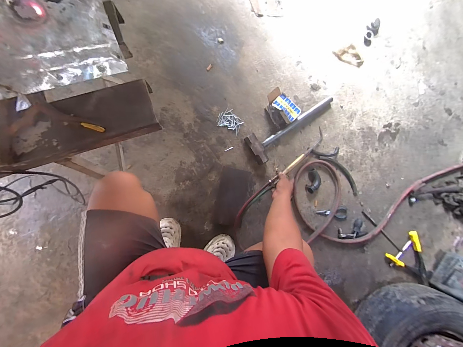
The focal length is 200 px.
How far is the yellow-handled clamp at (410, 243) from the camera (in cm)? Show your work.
Edge pixels: (387, 258), (417, 231)
True size ≈ 23.2 cm
Apparent size = √((417 − 387)² + (258 − 231)²) = 40 px
Distance from the camera = focal length × true size / apparent size = 200 × 23.2 / 40 = 116.0 cm
